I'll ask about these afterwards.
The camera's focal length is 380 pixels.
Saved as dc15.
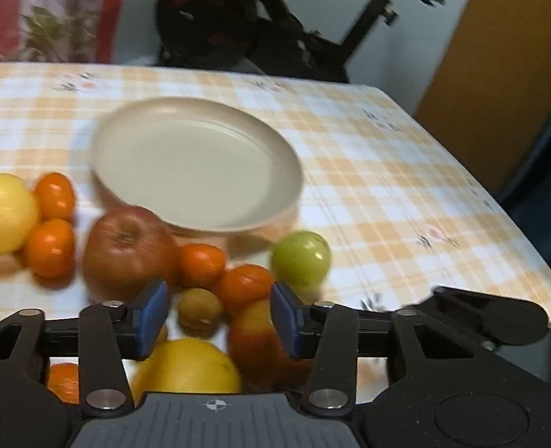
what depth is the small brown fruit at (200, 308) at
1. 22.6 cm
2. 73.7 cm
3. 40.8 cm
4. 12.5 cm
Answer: 1
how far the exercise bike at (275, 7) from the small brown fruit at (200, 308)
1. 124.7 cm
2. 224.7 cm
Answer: 1
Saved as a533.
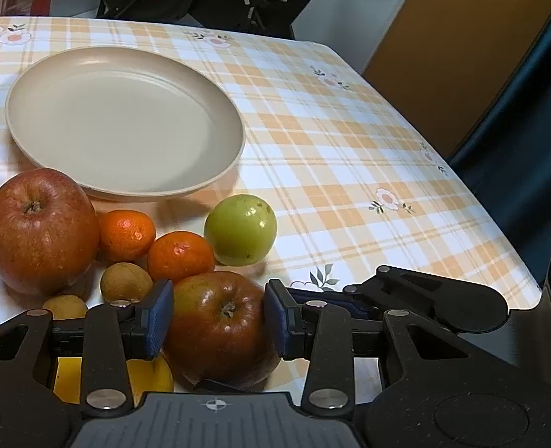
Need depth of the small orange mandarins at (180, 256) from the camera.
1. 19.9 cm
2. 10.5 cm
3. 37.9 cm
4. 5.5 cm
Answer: 1
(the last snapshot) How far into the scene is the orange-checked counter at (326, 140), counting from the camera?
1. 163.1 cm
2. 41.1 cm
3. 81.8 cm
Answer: 2
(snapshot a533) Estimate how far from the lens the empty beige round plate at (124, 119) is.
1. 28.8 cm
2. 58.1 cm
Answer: 1
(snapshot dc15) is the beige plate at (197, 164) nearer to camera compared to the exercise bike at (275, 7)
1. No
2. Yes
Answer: 2
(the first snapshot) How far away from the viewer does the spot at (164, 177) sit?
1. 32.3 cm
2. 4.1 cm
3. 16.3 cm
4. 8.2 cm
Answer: 1
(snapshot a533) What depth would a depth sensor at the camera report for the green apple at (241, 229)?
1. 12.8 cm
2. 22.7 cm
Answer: 2
